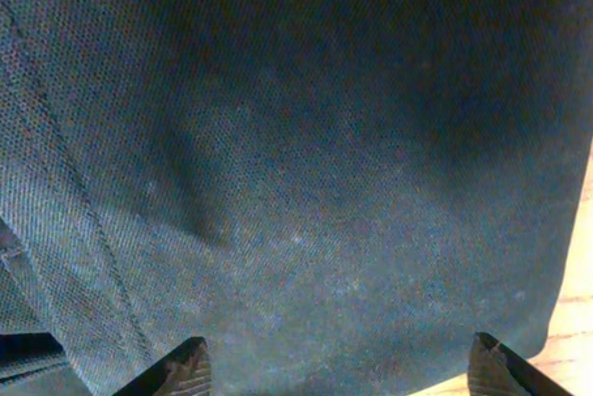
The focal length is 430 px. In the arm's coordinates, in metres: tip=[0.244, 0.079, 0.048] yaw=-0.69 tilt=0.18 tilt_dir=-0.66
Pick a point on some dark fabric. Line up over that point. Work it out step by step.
Dark fabric: at (314, 178)
Where the gripper would land: (309, 254)
Error right in the picture ~ 0.001 m
Error up in the picture ~ 0.027 m
Picture right, in the arm's axes = (cos(yaw), sin(yaw)) = (cos(-0.69), sin(-0.69)) = (0.771, -0.637)
Picture up, in the arm's axes = (-sin(yaw), cos(yaw)) = (0.637, 0.771)
Move = error right * picture right + error up * picture up = 0.001 * (0.771, -0.637) + 0.027 * (0.637, 0.771) = (0.018, 0.020) m
New position = tip + move = (0.244, 0.079) + (0.018, 0.020) = (0.262, 0.099) m
Distance to move = sqrt(0.018**2 + 0.020**2) = 0.027 m
Lined up before moving (within 0.02 m)? 0.027 >= 0.02, so no
